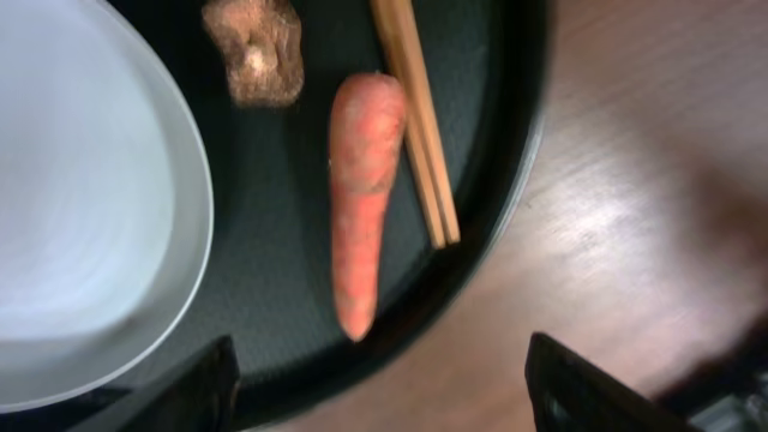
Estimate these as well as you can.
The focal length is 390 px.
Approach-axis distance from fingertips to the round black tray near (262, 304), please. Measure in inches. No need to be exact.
3
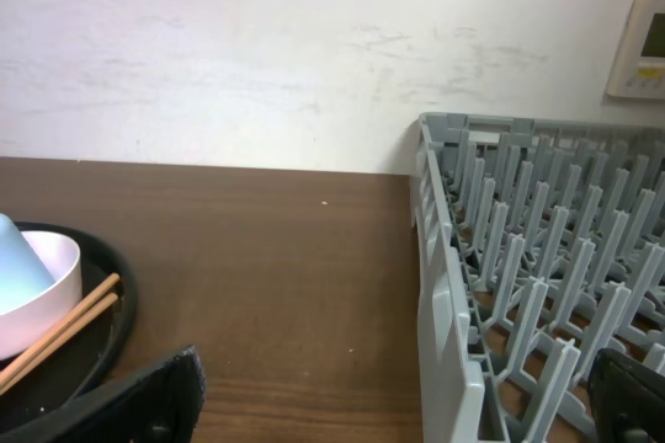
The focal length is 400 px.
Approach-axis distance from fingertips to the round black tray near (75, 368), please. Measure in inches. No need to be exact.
5
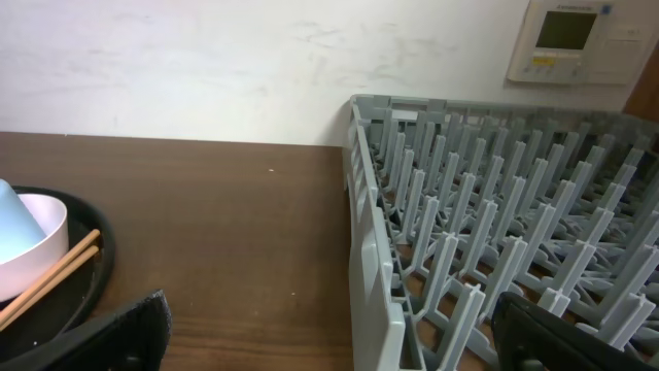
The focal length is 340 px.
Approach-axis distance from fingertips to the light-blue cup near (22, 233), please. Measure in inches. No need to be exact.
7
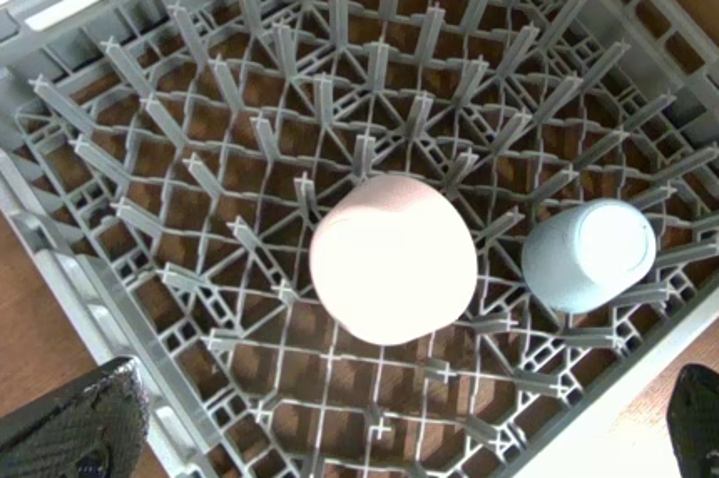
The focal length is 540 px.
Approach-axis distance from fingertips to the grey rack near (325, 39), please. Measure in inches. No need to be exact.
17
